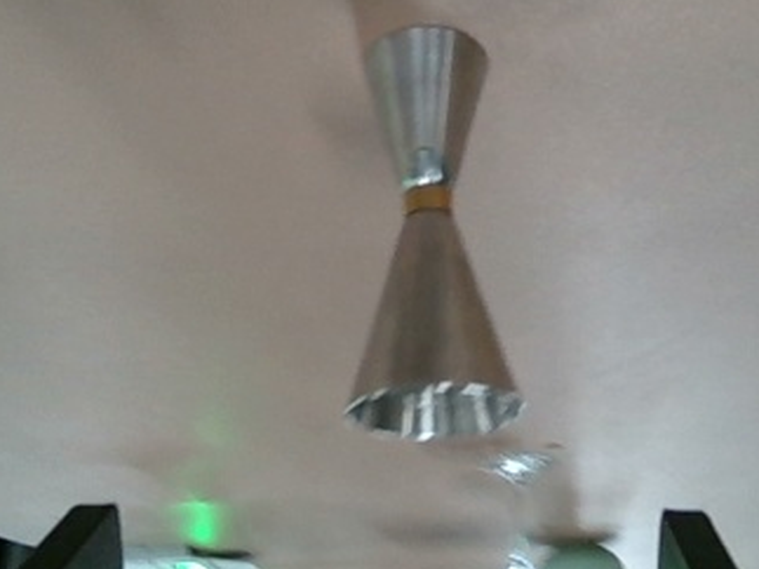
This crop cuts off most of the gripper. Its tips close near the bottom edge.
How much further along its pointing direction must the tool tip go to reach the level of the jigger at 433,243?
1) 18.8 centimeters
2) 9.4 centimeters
2)

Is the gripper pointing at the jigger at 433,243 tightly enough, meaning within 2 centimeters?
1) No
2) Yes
1)

